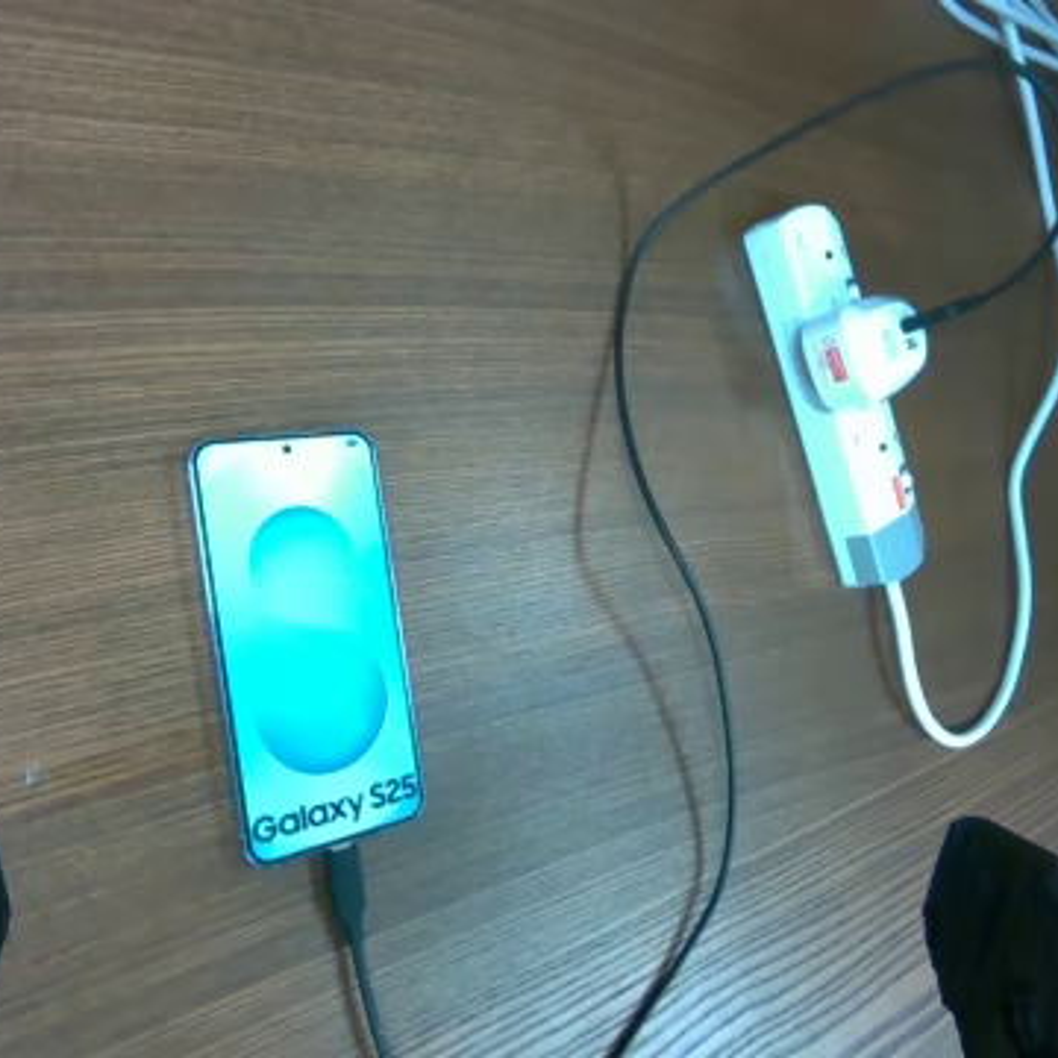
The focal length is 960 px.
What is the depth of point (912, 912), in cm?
53.1
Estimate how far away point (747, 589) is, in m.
0.48
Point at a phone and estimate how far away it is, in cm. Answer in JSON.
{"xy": [286, 489], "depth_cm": 33.5}
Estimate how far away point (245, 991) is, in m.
0.32
